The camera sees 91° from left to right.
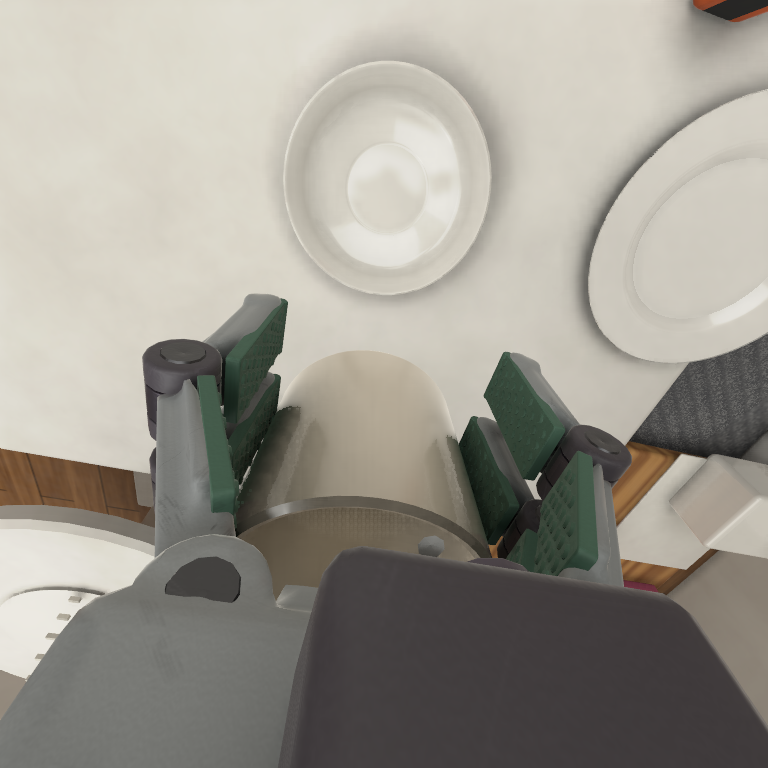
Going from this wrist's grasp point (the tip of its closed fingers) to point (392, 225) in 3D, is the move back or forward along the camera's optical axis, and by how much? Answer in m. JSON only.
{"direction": "forward", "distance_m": 0.242}

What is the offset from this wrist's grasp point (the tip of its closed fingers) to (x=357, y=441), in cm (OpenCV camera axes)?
(-0.7, 1.0, -3.0)

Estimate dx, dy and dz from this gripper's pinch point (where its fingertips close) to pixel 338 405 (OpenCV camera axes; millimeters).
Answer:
(-14, 0, -13)

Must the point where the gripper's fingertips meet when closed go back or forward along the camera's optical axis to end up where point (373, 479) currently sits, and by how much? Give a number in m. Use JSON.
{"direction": "back", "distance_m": 0.042}

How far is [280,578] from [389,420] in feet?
0.249

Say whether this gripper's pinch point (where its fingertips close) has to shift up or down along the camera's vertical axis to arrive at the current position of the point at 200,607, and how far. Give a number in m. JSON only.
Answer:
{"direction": "down", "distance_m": 0.018}

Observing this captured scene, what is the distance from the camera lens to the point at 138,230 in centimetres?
38.7

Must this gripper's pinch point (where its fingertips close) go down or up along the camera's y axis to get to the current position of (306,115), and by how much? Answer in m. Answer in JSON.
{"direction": "up", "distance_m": 0.220}

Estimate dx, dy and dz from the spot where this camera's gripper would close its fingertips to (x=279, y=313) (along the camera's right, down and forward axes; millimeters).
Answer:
(-33, -29, -15)

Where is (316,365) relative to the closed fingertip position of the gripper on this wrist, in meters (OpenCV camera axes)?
(-0.027, -0.014, 0.020)

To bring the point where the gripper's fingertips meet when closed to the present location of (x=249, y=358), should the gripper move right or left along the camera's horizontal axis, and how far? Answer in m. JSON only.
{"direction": "left", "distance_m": 0.034}

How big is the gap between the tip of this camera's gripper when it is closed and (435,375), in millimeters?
348

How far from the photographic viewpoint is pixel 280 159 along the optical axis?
354 mm

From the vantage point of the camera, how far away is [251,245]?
39.5 cm

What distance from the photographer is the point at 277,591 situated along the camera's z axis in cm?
13.5

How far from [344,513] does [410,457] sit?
0.290 feet

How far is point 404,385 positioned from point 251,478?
2.42 inches

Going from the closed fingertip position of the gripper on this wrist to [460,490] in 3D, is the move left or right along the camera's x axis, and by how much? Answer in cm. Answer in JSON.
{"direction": "right", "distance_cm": 2.3}

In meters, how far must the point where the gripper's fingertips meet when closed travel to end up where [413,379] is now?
0.019

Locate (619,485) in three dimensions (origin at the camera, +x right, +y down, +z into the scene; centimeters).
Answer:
(53.9, 23.2, 86.3)
